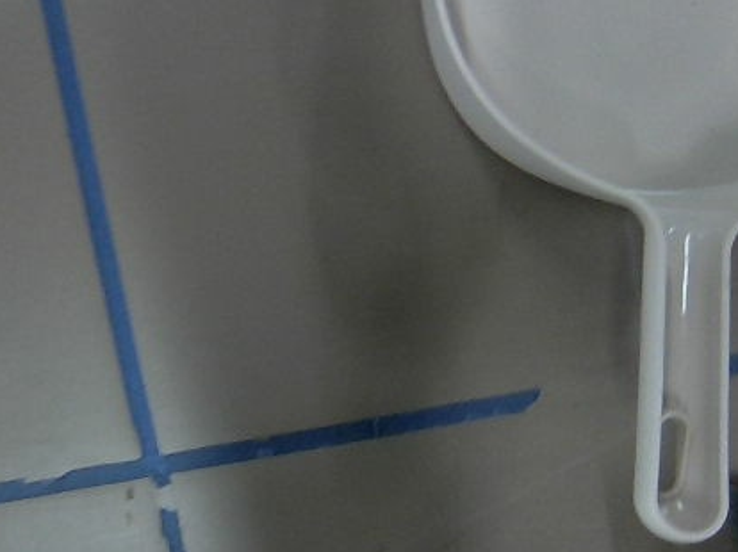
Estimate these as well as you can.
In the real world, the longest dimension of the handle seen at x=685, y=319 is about 13.1 centimetres.
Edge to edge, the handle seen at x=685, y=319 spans 3.2 centimetres.
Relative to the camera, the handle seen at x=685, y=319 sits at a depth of 31.9 centimetres.
